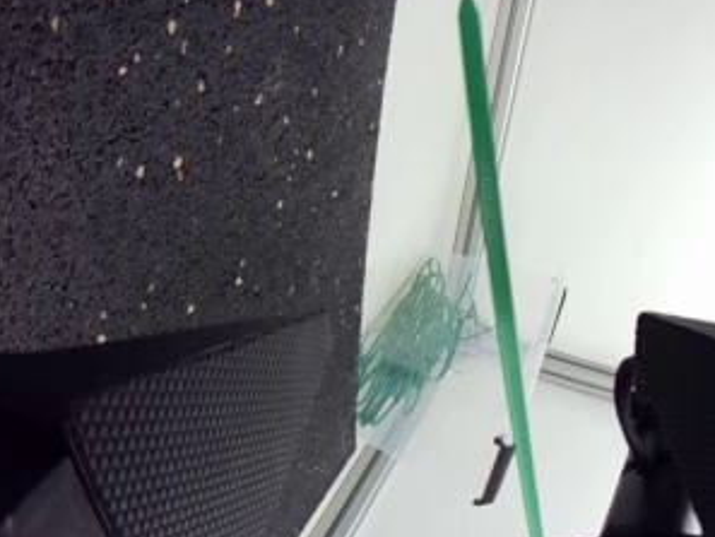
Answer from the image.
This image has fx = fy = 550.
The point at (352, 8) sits 29.7 centimetres from the camera.
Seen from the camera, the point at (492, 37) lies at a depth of 64.7 centimetres.
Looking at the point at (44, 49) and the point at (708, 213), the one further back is the point at (708, 213).
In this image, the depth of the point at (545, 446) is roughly 78.4 centimetres.
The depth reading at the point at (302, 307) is 38.2 centimetres.
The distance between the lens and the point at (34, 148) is 15.4 centimetres.
